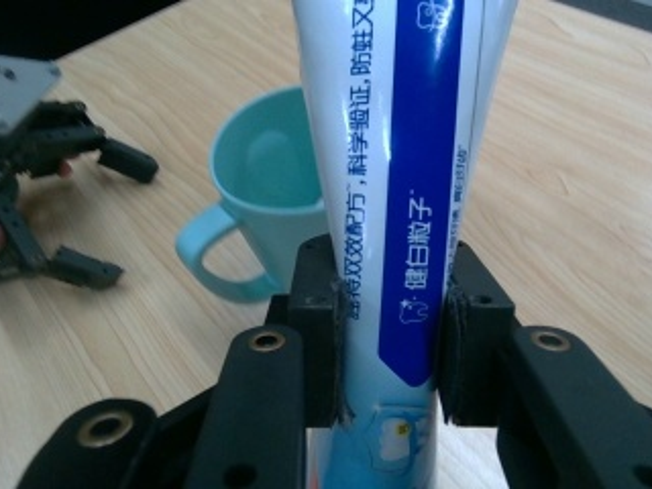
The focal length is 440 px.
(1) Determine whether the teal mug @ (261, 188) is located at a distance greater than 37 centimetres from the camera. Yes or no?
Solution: no
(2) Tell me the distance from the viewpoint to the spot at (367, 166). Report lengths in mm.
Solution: roughly 72 millimetres
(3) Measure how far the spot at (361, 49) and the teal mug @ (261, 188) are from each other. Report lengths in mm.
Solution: roughly 188 millimetres
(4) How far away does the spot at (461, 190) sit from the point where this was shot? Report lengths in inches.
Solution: roughly 3 inches
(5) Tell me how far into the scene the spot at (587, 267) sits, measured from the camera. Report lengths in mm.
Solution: roughly 258 millimetres
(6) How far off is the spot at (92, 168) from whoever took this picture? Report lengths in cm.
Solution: roughly 37 centimetres
